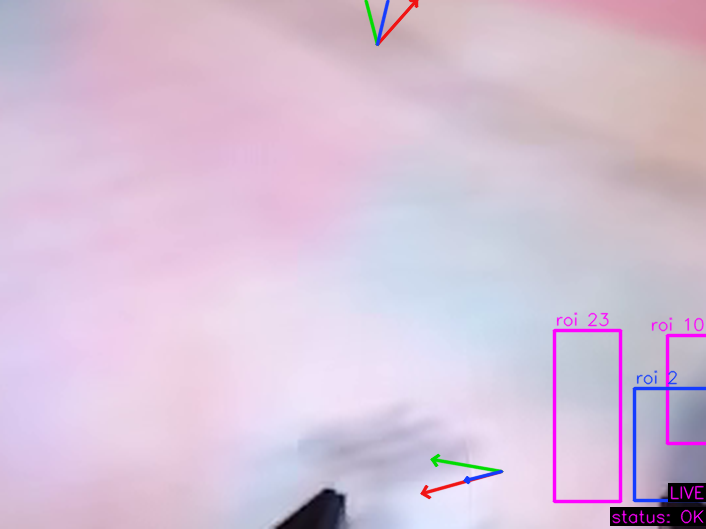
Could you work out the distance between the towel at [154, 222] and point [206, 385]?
3.4 cm
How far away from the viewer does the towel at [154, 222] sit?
23.6 cm
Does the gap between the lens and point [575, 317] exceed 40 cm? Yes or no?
no
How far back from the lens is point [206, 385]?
22.5 cm
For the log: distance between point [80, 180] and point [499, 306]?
9.4 cm
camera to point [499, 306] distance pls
19.8 cm
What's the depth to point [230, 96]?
22.9 cm
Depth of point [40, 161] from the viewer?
25.1 cm
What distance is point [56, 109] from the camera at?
25.0 cm
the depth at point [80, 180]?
24.5 cm
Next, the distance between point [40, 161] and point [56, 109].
1.1 cm
